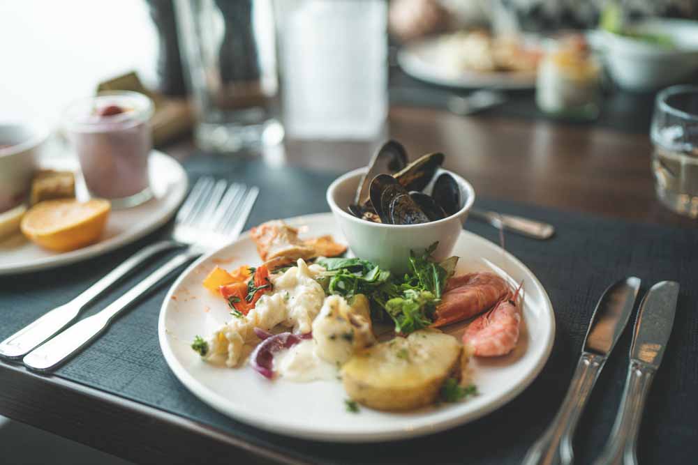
Input: Which of the small white bowl seen at (396, 235) and the blurred background plate seen at (442, 76) is the camera farther from?
Output: The blurred background plate
Input: Which of the sliced potato and the fresh herb garnish seen at (391, 288) is the camera farther from?
Output: The fresh herb garnish
Input: Guess the length of the seafood buffet plate seen at (331, 394).
Output: 256 millimetres
Input: If you measured the sliced potato with a tape, what would you get along its longest side?
Output: 78 millimetres
